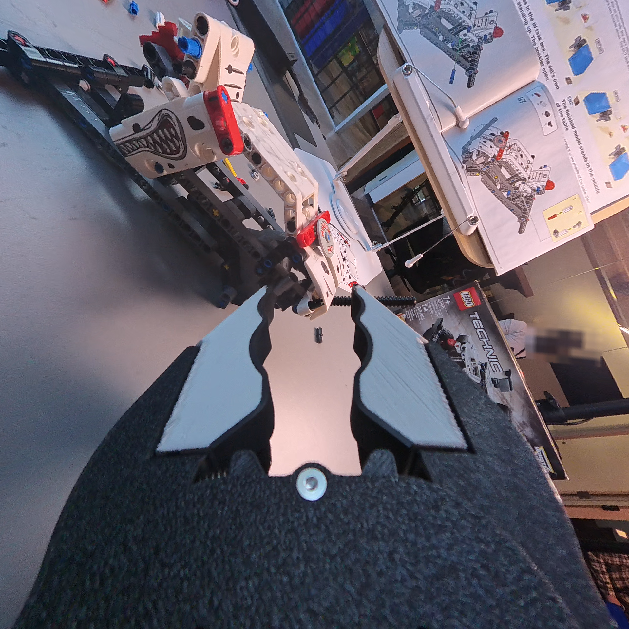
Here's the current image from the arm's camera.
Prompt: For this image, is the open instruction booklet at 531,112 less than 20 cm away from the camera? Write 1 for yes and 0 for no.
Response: 0

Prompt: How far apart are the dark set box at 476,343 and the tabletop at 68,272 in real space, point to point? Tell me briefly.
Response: They're about 43 cm apart.

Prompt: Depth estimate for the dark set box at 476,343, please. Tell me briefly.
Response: 38 cm from the camera.

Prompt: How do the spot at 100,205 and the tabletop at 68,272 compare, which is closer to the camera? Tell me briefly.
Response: Closer: the tabletop at 68,272

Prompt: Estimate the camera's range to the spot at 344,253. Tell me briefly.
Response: 38 cm from the camera.

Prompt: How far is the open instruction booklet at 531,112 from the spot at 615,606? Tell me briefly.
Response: The distance is about 334 cm.

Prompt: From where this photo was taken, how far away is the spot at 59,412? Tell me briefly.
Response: Looks like 10 cm.

